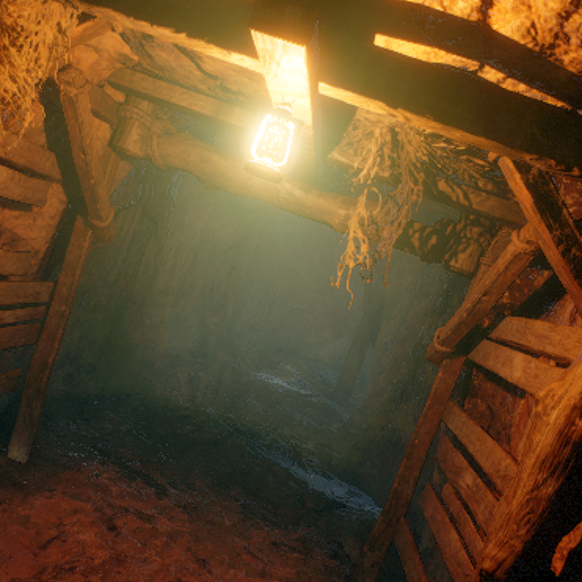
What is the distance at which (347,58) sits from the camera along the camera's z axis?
2.90 meters

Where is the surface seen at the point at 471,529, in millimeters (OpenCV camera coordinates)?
(1331, 1770, 3563)

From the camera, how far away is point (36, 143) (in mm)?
4774

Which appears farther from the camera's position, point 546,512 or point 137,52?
point 137,52

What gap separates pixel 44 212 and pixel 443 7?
4289 millimetres

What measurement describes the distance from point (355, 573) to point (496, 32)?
509cm

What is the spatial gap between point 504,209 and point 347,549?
14.4 ft

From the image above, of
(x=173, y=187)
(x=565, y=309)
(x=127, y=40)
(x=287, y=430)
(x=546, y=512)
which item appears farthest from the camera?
(x=287, y=430)

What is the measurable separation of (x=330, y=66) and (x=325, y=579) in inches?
189

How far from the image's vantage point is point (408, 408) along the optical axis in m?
8.15

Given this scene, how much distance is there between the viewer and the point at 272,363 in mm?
15543

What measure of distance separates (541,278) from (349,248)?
1.84 meters

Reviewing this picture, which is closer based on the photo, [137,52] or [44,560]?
[44,560]

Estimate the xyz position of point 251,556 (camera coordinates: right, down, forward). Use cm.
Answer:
(-42, 285, 509)

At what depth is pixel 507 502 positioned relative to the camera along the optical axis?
266 centimetres

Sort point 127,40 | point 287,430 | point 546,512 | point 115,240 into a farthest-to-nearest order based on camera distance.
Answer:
point 287,430 → point 115,240 → point 127,40 → point 546,512

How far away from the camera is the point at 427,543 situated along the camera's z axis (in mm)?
5872

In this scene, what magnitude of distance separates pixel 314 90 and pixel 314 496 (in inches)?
222

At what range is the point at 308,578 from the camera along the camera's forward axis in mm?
4959

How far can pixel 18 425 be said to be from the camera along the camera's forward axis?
5549mm

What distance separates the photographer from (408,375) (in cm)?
860

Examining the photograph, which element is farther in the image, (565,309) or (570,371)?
(565,309)

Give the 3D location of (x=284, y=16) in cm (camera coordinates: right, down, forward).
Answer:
(-3, -120, 237)
